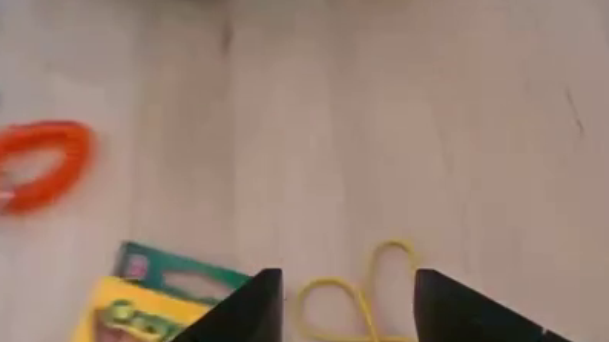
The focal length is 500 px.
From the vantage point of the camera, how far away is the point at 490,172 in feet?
0.733

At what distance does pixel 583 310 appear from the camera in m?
0.196

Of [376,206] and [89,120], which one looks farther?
[89,120]

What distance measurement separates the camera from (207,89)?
0.805ft

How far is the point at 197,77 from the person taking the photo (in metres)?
0.249

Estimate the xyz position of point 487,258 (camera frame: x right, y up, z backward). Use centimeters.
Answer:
(7.7, -3.7, -20.7)

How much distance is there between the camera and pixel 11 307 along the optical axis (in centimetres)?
20.1

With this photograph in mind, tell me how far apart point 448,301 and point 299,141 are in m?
0.153

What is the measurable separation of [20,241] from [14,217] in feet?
0.040

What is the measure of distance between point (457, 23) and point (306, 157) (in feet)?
0.356

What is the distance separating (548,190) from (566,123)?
0.122 ft

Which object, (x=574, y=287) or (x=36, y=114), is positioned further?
(x=36, y=114)

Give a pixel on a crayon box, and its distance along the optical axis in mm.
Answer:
(138, 335), 186 mm

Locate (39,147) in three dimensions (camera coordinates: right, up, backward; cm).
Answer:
(-12.3, 1.0, -23.2)

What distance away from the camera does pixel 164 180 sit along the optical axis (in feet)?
0.738

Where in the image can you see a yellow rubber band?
(365, 327)

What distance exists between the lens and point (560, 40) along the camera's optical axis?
254 millimetres

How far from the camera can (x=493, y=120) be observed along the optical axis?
23.5 centimetres
